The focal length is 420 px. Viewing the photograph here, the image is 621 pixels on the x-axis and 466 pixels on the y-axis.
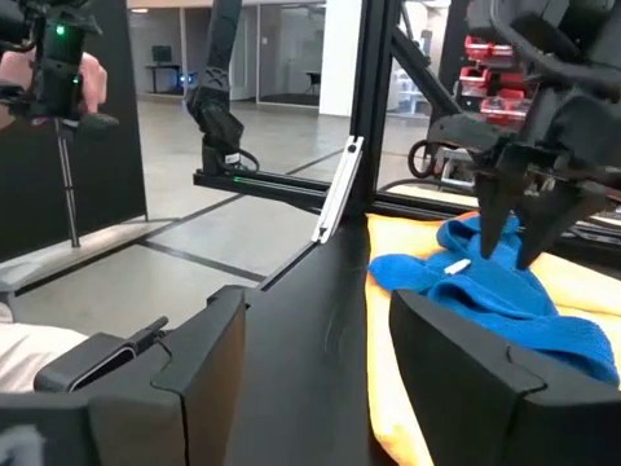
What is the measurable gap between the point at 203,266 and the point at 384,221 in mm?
1660

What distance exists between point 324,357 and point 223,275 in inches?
68.76

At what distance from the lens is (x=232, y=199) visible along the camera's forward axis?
3023 mm

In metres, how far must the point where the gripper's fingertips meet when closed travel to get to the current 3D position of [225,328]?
0.035

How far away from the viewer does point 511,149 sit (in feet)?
1.061

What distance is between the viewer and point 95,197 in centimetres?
228.3

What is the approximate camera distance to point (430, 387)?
0.282 feet

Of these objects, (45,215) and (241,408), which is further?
(45,215)

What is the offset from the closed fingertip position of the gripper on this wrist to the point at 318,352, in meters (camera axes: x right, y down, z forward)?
(0.004, 0.064, 0.184)

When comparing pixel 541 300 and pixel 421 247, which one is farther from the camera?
pixel 421 247

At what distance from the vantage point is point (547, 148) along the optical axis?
31.7 centimetres

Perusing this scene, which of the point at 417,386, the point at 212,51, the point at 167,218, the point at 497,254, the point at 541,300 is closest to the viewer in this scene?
the point at 417,386

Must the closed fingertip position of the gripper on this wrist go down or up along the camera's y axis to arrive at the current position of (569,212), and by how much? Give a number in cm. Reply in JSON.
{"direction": "up", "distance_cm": 3.4}

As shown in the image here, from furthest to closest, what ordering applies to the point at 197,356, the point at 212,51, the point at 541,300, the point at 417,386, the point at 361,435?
the point at 212,51, the point at 541,300, the point at 361,435, the point at 417,386, the point at 197,356

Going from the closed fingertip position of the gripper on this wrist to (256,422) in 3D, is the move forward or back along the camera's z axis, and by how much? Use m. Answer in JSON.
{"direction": "forward", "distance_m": 0.124}

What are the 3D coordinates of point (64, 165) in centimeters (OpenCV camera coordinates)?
(-128.3, -35.4, 207.9)

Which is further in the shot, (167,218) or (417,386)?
(167,218)

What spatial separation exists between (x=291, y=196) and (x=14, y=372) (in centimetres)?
47.5

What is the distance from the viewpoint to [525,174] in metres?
0.332

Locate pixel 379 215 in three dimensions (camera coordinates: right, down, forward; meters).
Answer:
(0.089, -0.022, 0.553)

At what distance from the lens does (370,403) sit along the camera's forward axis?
0.247 m

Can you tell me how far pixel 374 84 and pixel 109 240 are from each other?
6.978 ft

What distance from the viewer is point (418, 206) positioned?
1.884 feet

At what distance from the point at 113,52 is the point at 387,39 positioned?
7.154 ft

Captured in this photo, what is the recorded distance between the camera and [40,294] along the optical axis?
174.0cm

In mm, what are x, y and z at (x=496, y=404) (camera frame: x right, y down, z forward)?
(28, 26, 66)

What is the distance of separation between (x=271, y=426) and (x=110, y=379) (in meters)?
0.193
